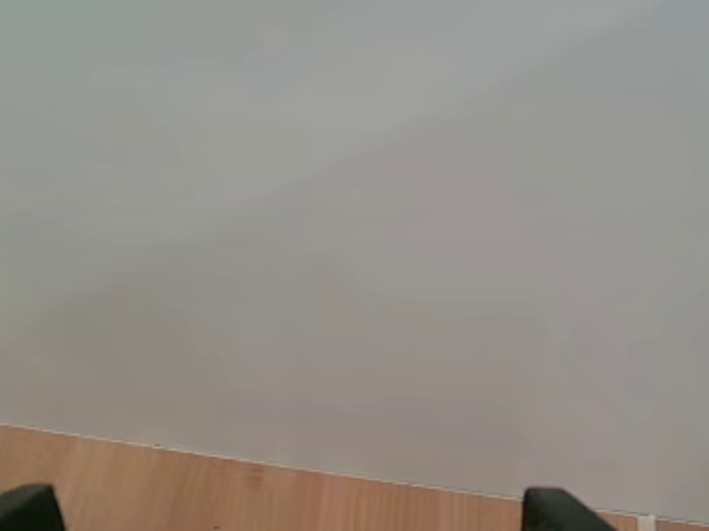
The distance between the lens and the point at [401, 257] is 0.425 m.
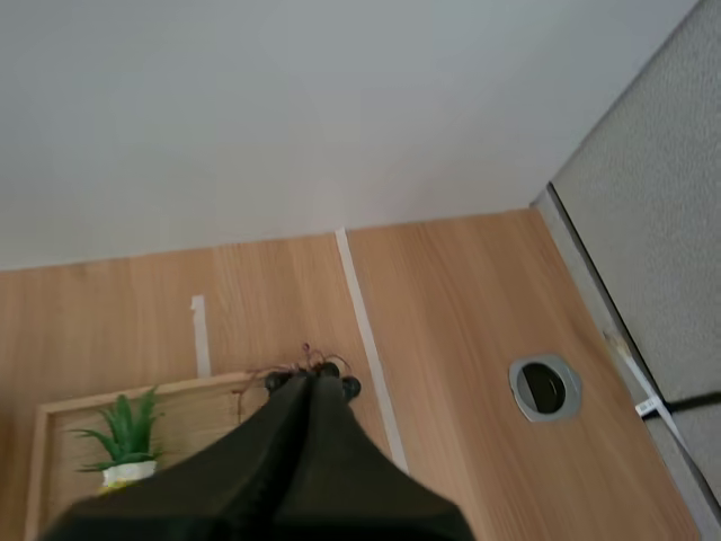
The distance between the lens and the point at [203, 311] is 0.445 m.
